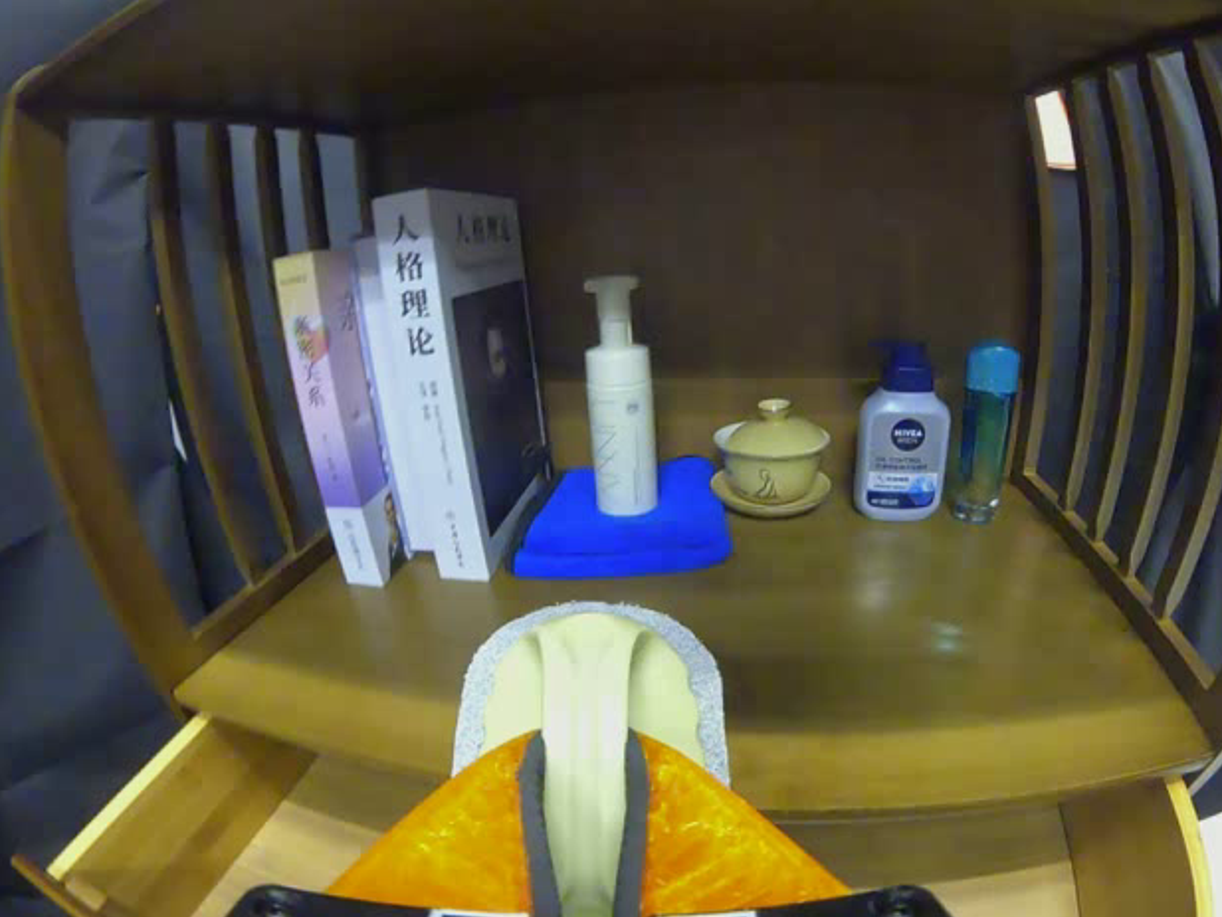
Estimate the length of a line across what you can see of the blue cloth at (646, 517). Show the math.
Physical size ~ 12.9 cm
Opposite edges: (527, 531), (724, 509)
Apparent size = sqrt((724 - 527)**2 + (531 - 509)**2) = 198 px
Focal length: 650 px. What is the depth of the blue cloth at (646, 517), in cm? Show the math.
Depth = focal length * physical size / apparent size = 650 * 12.9 / 198 = 42.3 cm
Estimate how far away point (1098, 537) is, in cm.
31.9
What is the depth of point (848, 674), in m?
0.282
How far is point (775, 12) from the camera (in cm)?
24.6
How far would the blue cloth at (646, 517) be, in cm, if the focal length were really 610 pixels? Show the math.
Depth = focal length * physical size / apparent size = 610 * 12.9 / 198 = 39.7 cm
